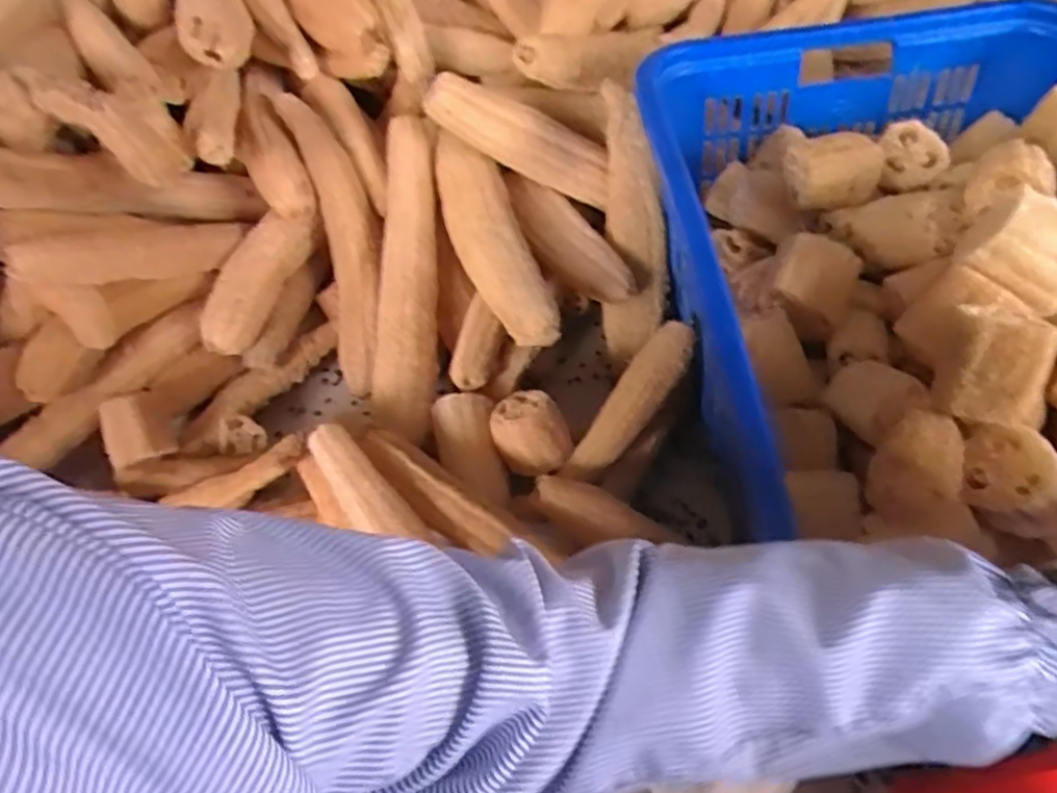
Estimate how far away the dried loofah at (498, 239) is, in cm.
96.4
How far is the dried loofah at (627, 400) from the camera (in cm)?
91.6
